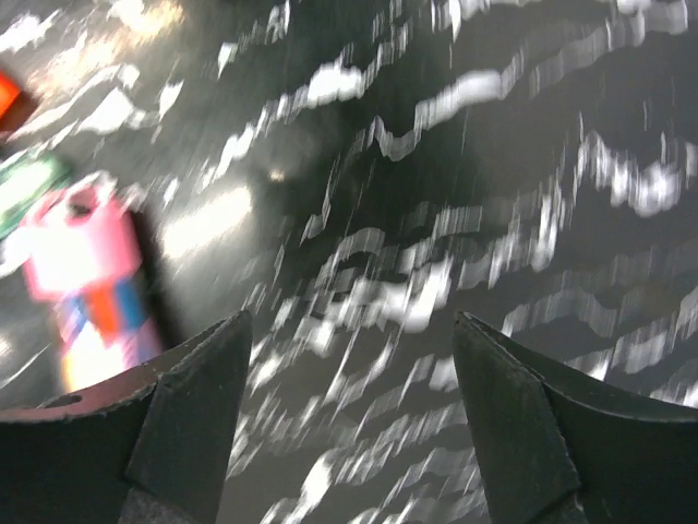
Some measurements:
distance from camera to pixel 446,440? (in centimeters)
about 27.3cm

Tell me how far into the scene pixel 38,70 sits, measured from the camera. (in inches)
about 7.8in

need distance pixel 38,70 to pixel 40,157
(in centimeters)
about 4.0cm

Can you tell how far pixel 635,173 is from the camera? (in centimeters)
about 24.0cm

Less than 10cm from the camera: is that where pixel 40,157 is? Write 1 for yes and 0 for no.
0

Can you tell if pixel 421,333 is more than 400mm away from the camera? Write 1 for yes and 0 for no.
0

